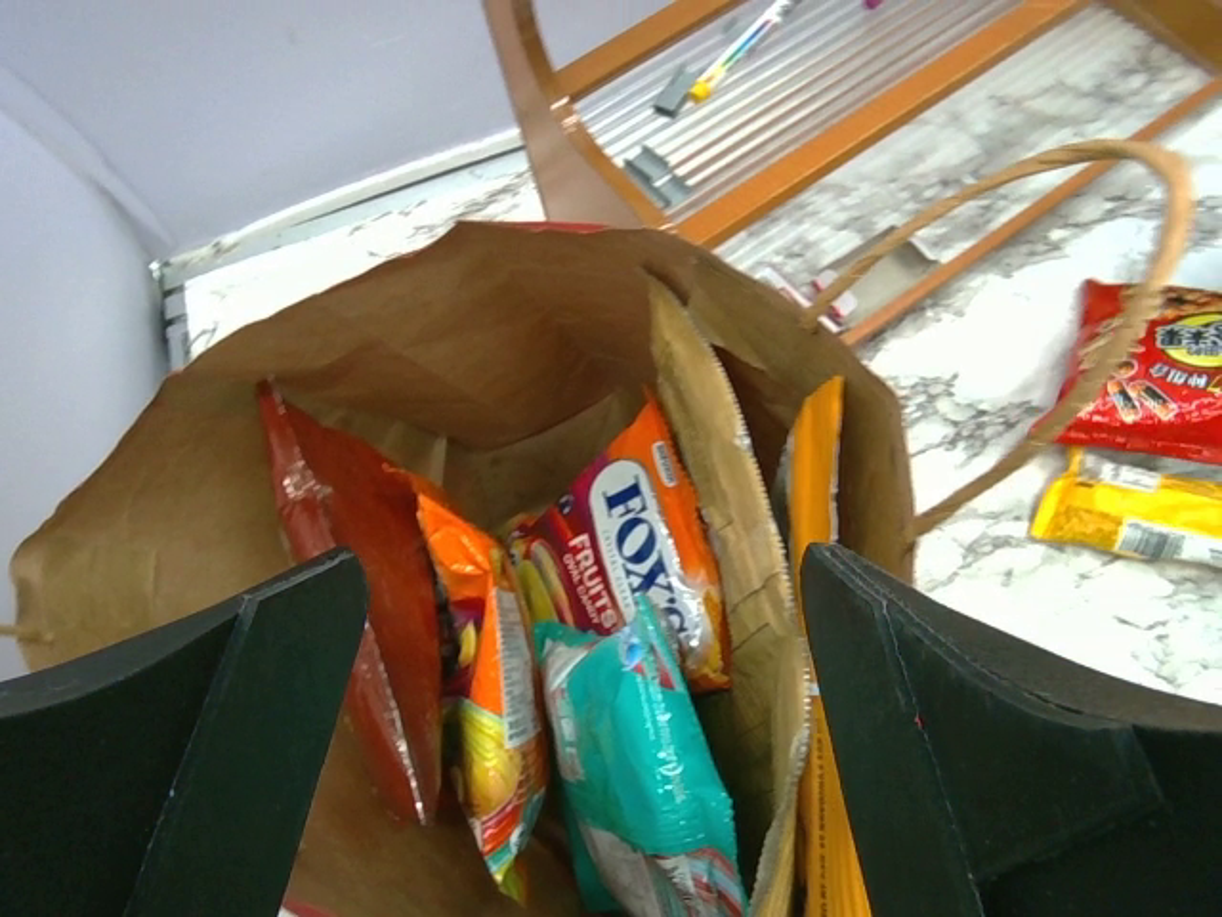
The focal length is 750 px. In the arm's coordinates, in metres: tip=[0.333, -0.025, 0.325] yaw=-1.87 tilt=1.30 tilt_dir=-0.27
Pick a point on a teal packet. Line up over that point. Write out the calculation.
Teal packet: pixel (646, 803)
Where the gripper would land: (629, 651)
Offset right in the image ≈ 0.003 m
Offset up in the image ≈ -0.045 m
Image right, in the arm's axes = (cos(yaw), sin(yaw)) = (cos(-1.87), sin(-1.87)) = (-0.295, -0.956)
Image up, in the arm's axes = (-sin(yaw), cos(yaw)) = (0.956, -0.295)
Move = offset right × image right + offset up × image up = 0.003 × (-0.295, -0.956) + (-0.045) × (0.956, -0.295) = (-0.044, 0.010) m
Goal = tip + move = (0.333, -0.025) + (-0.044, 0.010) = (0.289, -0.015) m
Distance to move = √((-0.044)² + 0.010²) = 0.045 m
Already lined up (within 0.02 m)? 0.045 ≥ 0.02, so no
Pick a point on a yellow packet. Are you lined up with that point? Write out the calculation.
Yellow packet: pixel (1114, 507)
Where the gripper would land: (629, 651)
Offset right in the image ≈ 0.260 m
Offset up in the image ≈ 0.105 m
Image right, in the arm's axes = (cos(yaw), sin(yaw)) = (cos(-1.87), sin(-1.87)) = (-0.295, -0.956)
Image up, in the arm's axes = (-sin(yaw), cos(yaw)) = (0.956, -0.295)
Move = offset right × image right + offset up × image up = 0.260 × (-0.295, -0.956) + 0.105 × (0.956, -0.295) = (0.024, -0.280) m
Goal = tip + move = (0.333, -0.025) + (0.024, -0.280) = (0.357, -0.305) m
Distance to move = √(0.024² + (-0.280)²) = 0.281 m
Lined up (within 0.02 m)? 0.281 ≥ 0.02, so no
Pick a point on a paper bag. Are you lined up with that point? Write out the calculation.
Paper bag: pixel (489, 358)
Where the gripper would land: (629, 651)
Offset right in the image ≈ -0.066 m
Offset up in the image ≈ 0.141 m
Image right, in the arm's axes = (cos(yaw), sin(yaw)) = (cos(-1.87), sin(-1.87)) = (-0.295, -0.956)
Image up, in the arm's axes = (-sin(yaw), cos(yaw)) = (0.956, -0.295)
Move = offset right × image right + offset up × image up = -0.066 × (-0.295, -0.956) + 0.141 × (0.956, -0.295) = (0.154, 0.022) m
Goal = tip + move = (0.333, -0.025) + (0.154, 0.022) = (0.487, -0.003) m
Distance to move = √(0.154² + 0.022²) = 0.156 m
Lined up (within 0.02 m)? 0.156 ≥ 0.02, so no
